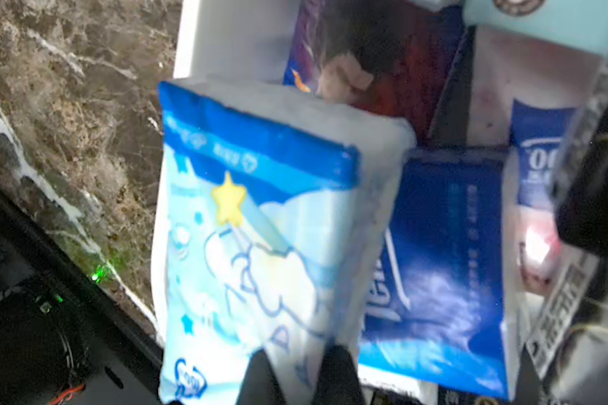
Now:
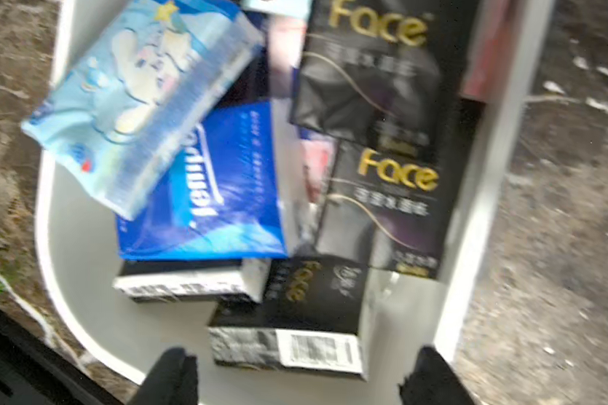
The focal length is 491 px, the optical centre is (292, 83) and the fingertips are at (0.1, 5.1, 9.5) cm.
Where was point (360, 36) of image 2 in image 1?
out of view
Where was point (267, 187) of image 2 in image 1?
[487, 302]
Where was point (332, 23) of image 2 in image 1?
out of view
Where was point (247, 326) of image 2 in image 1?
out of view
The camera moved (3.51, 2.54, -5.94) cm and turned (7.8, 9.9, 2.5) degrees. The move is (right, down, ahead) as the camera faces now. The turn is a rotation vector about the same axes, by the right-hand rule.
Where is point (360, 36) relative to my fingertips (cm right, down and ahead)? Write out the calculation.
In image 1: out of view, so can't triangulate
Estimated depth ~ 13.9 cm
Right of the camera = (x - centre x) * depth / focal length = (360 - 292) * 13.9 / 491 = 1.9 cm
Down from the camera = (y - centre y) * depth / focal length = (36 - 83) * 13.9 / 491 = -1.3 cm
From the fingertips = (right, down, depth) - fingertips = (1.9, -1.3, 13.9) - (0.1, 5.1, 9.5) = (1.8, -6.4, 4.4) cm
Between the fingers? no
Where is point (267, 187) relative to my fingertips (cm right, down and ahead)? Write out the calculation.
In image 1: (487, 302)
Lens distortion: small
Without the rotation = (487, 302) rotated by (-7.8, -9.9, -2.5) degrees = (415, 366)
Parallax in y = 366 - 187 = 179 px
Pixels from centre = 366 - 83 = 283 px
Depth = (focal length * move down - pixels from centre * move ahead) / parallax = (491 * 2.54 - 283 * (-5.94)) / 179 = (1247.14 - (-1681.02)) / 179 = 2928.16 / 179 = 16.4 cm
Right of the camera ~ -0.8 cm
Down from the camera ~ 3.2 cm
From the fingertips = (right, down, depth) - fingertips = (-0.8, 3.2, 16.4) - (0.1, 5.1, 9.5) = (-0.9, -1.9, 6.9) cm
Between the fingers? no
